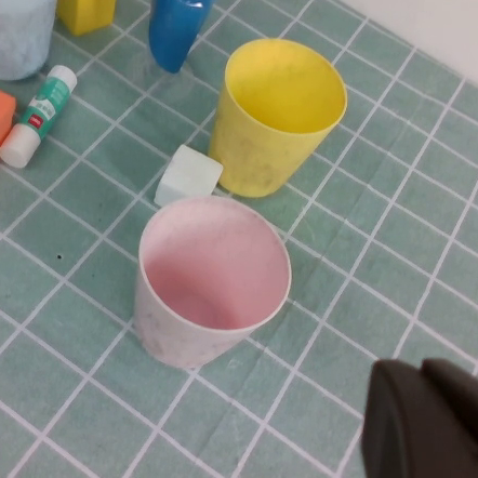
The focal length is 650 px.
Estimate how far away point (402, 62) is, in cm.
58.0
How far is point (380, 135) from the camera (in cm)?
53.0
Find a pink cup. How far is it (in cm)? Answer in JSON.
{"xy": [214, 278], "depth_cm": 39.9}
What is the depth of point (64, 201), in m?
0.44
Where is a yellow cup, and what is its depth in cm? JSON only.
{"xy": [283, 96], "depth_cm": 45.6}
